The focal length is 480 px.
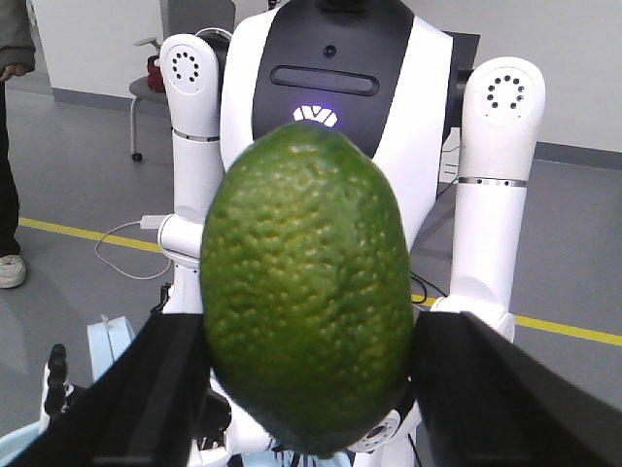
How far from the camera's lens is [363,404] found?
11.0cm

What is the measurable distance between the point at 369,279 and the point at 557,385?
0.040 m

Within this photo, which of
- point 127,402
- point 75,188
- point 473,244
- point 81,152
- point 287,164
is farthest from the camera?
point 81,152

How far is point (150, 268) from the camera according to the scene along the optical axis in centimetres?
213.9

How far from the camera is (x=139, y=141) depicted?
3324 millimetres

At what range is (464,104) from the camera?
608 mm

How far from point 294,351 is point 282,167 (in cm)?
4.0

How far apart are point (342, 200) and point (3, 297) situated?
2.257m

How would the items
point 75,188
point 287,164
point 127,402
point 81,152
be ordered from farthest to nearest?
point 81,152
point 75,188
point 287,164
point 127,402

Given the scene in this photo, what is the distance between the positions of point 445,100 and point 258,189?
531 millimetres

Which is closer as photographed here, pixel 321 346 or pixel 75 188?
pixel 321 346

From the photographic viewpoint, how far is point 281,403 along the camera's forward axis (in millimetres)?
109

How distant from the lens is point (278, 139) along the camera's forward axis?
0.112m

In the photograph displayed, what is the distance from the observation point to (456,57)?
1.935 ft

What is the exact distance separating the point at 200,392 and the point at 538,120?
585mm

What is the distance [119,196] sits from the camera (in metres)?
2.674

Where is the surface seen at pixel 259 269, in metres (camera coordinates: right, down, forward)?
(-0.011, 0.012, 0.104)

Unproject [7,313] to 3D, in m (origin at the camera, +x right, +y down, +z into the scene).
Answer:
(-1.177, 0.378, 1.876)

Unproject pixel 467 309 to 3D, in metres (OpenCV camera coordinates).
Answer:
(0.192, 0.113, 0.580)

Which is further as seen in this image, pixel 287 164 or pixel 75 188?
pixel 75 188

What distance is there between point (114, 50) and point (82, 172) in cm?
117.6

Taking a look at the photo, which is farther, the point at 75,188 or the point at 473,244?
the point at 75,188

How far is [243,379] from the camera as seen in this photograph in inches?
4.35
